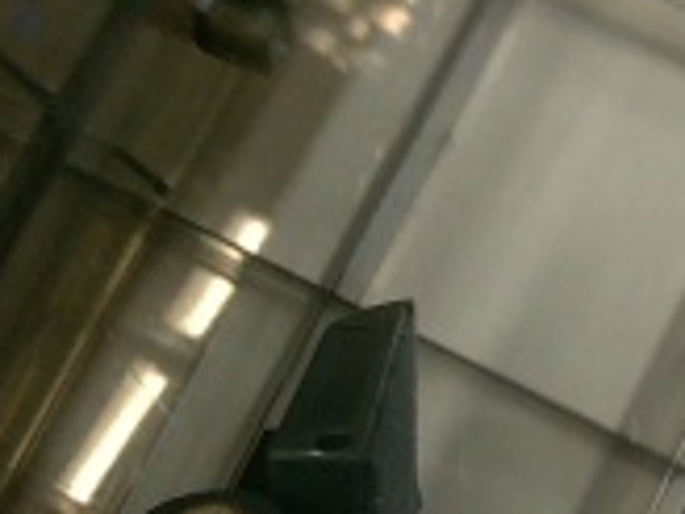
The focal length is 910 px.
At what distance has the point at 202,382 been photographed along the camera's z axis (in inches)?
6.76

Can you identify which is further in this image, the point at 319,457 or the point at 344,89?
the point at 344,89

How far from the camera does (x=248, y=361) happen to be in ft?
0.56

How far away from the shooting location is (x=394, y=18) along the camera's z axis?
0.18m

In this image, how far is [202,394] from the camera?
17.1 cm

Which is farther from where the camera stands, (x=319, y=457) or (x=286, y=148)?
(x=286, y=148)

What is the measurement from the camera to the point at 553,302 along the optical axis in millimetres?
162

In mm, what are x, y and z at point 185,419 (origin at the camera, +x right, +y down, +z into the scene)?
(-28, 30, 171)

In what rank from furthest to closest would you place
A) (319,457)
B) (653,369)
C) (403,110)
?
(403,110) → (653,369) → (319,457)

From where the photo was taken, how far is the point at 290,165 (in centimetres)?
17.8

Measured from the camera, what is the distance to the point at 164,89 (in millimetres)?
185

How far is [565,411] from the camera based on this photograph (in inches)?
6.20

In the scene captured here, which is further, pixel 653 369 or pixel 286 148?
pixel 286 148

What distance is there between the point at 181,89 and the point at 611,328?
94mm

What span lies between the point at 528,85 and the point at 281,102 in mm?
47

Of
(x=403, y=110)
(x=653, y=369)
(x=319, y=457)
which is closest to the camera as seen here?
(x=319, y=457)

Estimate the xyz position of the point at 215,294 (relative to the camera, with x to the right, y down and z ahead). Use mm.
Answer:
(-23, 7, 175)

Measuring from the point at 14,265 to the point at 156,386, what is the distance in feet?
0.12

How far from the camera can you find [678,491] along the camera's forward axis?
15.0 cm

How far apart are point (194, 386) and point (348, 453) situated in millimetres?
99

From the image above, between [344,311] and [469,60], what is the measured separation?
5.4 cm

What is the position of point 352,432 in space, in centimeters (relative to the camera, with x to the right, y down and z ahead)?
(0.1, 1.6, 8.0)

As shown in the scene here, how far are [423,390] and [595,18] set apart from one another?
0.08 m
